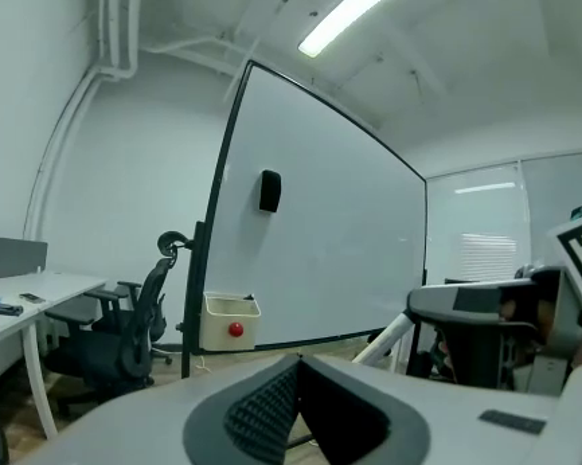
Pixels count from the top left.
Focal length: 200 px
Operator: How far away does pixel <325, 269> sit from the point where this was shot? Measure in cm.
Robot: 66.0
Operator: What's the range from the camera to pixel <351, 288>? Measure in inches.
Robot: 28.3
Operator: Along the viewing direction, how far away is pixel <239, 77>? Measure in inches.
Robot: 96.5
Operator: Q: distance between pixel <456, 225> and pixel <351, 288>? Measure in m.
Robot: 2.122
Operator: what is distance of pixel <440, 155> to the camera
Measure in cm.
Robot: 230.4
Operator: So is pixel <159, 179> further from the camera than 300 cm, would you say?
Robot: No.
